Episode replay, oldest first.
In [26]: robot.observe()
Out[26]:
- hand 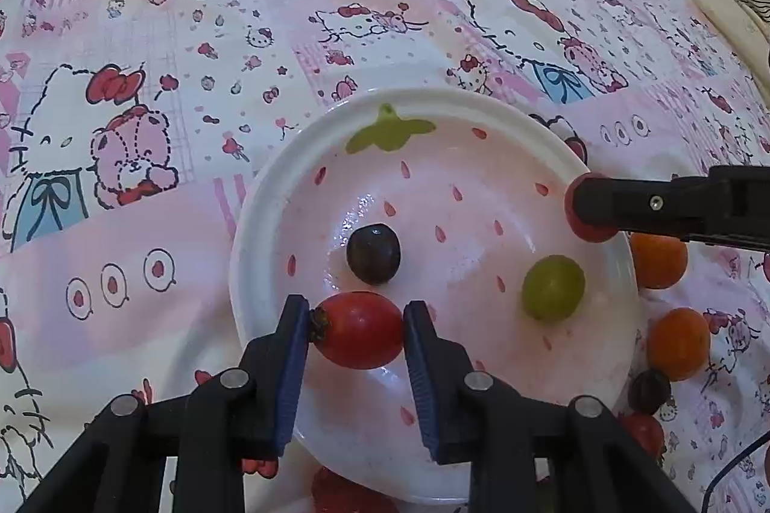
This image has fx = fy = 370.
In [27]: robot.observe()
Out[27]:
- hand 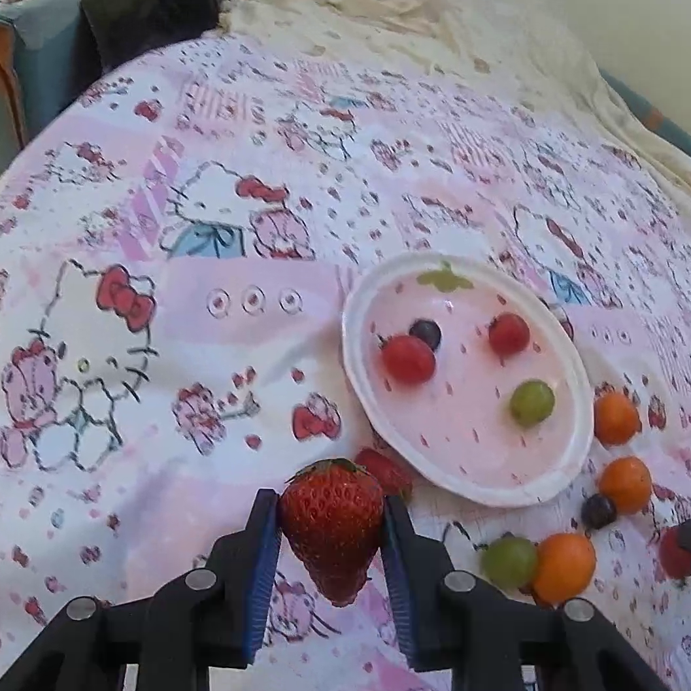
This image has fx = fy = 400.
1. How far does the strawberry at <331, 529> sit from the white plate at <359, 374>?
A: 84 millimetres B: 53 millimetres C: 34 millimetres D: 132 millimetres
D
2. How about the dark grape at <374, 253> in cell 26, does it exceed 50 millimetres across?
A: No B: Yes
A
